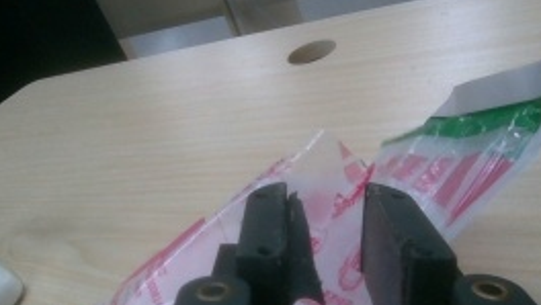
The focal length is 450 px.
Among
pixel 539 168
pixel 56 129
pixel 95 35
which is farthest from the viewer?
pixel 95 35

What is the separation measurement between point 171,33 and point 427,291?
228.2 cm

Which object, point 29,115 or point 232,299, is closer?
point 232,299

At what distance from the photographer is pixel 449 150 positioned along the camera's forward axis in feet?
0.518

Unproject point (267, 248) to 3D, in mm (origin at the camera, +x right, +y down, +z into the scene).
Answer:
(0, 17, 78)

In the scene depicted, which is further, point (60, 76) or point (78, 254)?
point (60, 76)

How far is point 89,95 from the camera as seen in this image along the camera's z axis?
0.590 meters

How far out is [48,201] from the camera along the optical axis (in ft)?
1.280

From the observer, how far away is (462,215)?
122 millimetres

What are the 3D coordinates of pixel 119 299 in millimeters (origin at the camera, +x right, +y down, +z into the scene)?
(-59, 58, 171)

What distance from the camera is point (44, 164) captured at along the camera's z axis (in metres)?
0.460

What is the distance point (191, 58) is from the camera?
56.7 cm

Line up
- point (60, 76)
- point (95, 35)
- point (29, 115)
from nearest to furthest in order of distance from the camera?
point (29, 115) → point (60, 76) → point (95, 35)

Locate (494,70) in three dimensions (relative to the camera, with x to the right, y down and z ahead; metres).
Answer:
(0.156, -0.057, 0.310)

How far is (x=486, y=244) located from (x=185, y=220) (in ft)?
0.605

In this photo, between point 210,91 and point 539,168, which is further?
point 210,91

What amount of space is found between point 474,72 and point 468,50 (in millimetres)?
38

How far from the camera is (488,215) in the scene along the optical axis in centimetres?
21.3

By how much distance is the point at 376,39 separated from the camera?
42.2 cm

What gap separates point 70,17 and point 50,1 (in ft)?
0.213

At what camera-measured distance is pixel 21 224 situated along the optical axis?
37.4 cm

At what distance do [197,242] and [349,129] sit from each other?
170 millimetres
